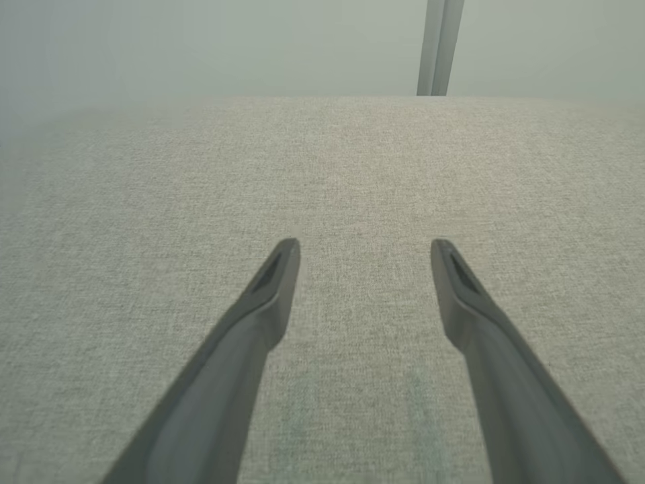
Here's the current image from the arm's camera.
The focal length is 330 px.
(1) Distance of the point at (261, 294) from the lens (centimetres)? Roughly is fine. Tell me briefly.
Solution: Seen from the camera, the point at (261, 294) lies at a depth of 9cm.
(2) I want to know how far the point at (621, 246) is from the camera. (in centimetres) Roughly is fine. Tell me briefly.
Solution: From where the picture was taken, the point at (621, 246) is about 17cm away.
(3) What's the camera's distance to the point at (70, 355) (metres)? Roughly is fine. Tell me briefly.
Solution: The camera is separated from the point at (70, 355) by 0.16m.
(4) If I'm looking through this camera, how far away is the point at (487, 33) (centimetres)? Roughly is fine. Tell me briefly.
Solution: Seen from the camera, the point at (487, 33) lies at a depth of 58cm.
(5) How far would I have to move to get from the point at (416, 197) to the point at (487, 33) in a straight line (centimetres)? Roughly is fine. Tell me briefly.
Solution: The distance of the point at (416, 197) from the point at (487, 33) is about 58cm.
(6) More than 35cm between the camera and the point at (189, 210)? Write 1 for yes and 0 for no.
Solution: 0
